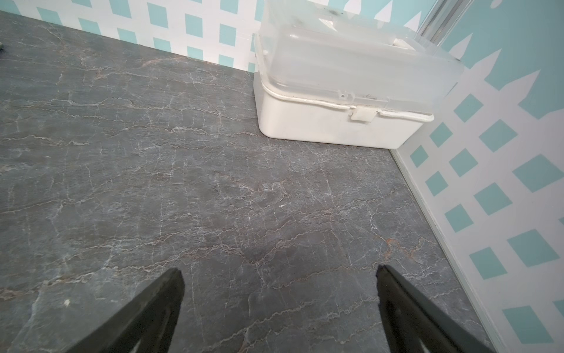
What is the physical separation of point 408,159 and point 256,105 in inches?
11.80

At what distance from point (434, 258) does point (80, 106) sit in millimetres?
451

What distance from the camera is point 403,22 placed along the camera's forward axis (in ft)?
1.23

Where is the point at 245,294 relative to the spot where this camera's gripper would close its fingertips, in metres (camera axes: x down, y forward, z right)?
(0.042, 0.064, -0.027)

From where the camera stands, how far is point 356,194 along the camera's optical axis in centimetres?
26.1

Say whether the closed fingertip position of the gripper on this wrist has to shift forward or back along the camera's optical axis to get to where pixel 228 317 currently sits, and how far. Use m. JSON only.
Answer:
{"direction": "forward", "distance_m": 0.052}

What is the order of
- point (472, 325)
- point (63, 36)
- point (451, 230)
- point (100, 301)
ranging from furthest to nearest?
point (63, 36), point (451, 230), point (472, 325), point (100, 301)

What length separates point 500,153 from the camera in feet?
0.81

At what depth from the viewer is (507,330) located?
20.7cm

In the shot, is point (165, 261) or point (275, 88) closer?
point (165, 261)

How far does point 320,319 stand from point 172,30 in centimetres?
47.5

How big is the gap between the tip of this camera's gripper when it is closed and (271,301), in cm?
8.2

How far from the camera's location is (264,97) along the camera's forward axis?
24.1 cm

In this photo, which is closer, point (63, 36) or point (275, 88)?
point (275, 88)

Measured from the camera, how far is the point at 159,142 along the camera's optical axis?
23.1cm

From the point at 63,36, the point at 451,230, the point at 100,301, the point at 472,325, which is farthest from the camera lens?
the point at 63,36

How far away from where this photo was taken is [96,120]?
0.747 ft

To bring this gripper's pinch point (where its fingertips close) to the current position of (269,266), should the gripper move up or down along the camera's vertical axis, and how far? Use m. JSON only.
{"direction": "down", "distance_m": 0.029}

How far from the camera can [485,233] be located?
0.25m

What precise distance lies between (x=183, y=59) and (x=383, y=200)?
394mm

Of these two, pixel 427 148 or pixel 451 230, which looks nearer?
pixel 451 230

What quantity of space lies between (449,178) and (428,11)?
28.3 cm

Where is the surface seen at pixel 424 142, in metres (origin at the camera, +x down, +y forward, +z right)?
(-0.046, 0.350, 0.261)

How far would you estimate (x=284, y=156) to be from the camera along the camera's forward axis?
26.8 cm

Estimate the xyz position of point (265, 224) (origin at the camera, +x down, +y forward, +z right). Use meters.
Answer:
(0.051, 0.201, -0.013)

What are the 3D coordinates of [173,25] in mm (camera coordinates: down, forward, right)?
(-250, 364, -193)

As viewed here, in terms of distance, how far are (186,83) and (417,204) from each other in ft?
1.28
